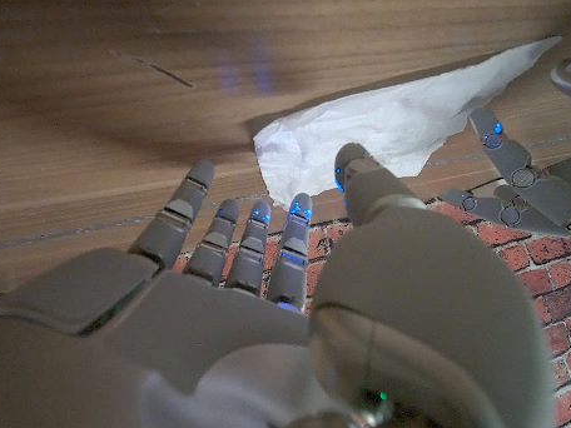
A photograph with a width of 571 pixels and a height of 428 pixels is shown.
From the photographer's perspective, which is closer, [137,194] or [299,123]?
[299,123]

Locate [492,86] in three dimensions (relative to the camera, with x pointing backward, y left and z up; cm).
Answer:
(-23.0, -15.9, 9.0)

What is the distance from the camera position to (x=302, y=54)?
0.137m

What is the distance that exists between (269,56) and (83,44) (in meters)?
0.075

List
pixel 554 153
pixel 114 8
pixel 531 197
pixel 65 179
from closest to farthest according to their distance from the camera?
pixel 114 8 → pixel 65 179 → pixel 531 197 → pixel 554 153

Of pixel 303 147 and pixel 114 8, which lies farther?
pixel 303 147

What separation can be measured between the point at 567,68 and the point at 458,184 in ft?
1.653

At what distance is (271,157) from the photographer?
22.7 cm

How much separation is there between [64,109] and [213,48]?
0.075 meters

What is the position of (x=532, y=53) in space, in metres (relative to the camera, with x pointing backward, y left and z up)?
(-0.198, -0.161, 0.097)

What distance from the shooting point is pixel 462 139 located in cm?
33.7

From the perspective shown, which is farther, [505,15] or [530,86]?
[530,86]

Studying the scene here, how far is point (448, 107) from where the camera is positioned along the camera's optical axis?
0.237 meters

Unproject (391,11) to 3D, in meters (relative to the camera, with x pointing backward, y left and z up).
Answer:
(-0.130, -0.046, 0.083)

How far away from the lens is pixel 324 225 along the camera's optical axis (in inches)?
24.89

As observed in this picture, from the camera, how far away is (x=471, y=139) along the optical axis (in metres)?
0.347

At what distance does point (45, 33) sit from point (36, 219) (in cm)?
18.8

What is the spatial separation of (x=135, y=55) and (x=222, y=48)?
1.38 inches

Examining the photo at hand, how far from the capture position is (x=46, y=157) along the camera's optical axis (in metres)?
0.150

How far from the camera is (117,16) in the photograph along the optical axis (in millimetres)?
95

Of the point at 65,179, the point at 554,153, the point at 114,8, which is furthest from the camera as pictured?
the point at 554,153

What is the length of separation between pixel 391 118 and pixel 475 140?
19.9 centimetres

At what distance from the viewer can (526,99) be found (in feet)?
0.901
